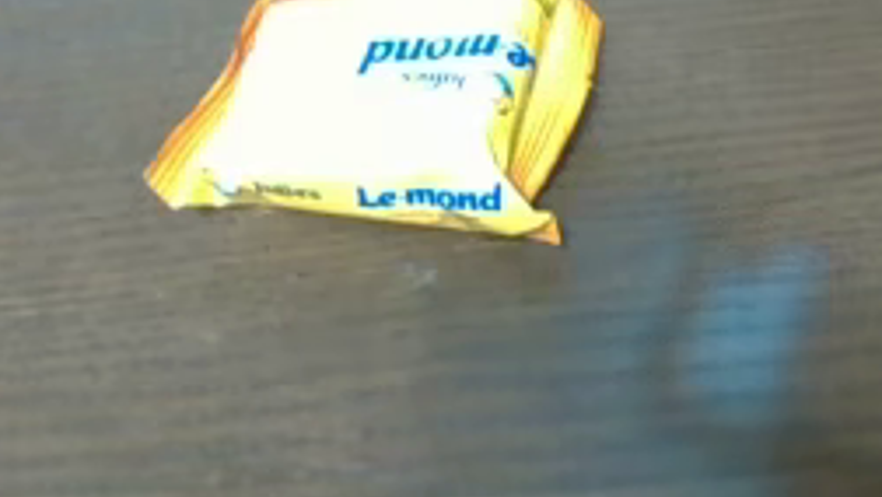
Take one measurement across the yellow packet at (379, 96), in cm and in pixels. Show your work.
Actual size ≈ 7.0 cm
Edges: (220, 82), (575, 115)
Size in pixels = √((575 − 220)² + (115 − 82)²) = 357 px
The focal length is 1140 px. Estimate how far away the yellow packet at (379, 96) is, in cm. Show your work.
Distance = focal length × actual size ÷ size in pixels = 1140 × 7.0 ÷ 357 = 22.4 cm
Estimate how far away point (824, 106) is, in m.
0.24
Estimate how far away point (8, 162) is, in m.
0.24
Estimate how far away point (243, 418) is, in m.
0.21
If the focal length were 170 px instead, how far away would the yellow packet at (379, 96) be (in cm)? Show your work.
Distance = focal length × actual size ÷ size in pixels = 170 × 7.0 ÷ 357 = 3.3 cm
